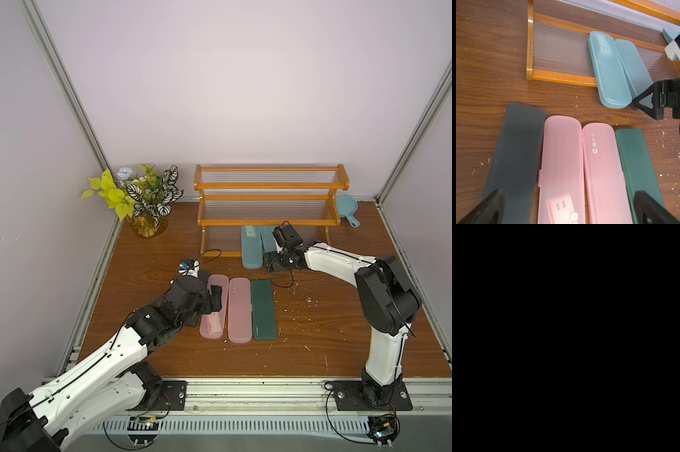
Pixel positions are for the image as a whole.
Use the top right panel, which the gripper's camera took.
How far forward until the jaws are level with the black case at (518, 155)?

9.2 centimetres.

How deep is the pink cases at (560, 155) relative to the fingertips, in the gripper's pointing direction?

11.2 centimetres.

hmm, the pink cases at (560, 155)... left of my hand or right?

Left.

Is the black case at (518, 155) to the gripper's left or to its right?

Left.

